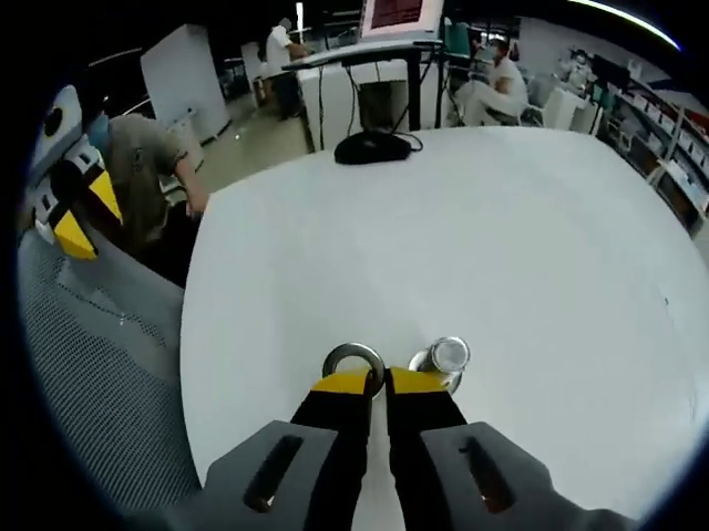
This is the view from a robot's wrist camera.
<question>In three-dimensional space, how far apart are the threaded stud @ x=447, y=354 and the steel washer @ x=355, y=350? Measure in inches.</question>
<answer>2.3 in</answer>
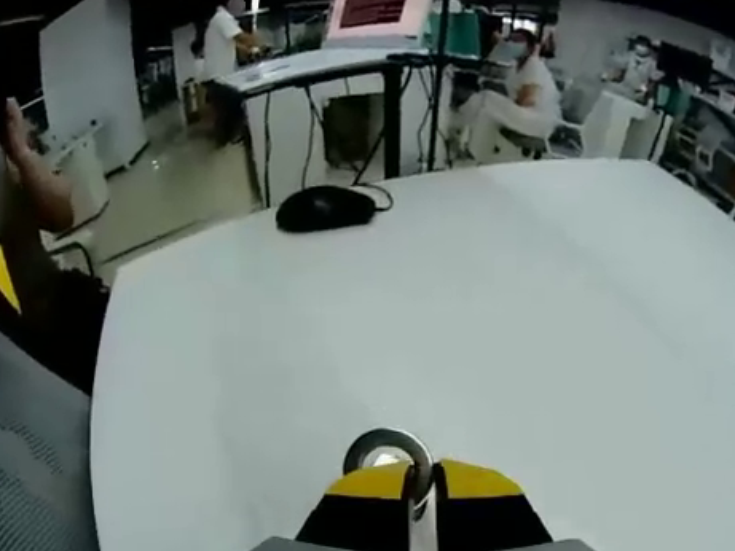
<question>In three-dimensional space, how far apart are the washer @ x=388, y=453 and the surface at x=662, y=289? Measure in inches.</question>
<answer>14.8 in</answer>
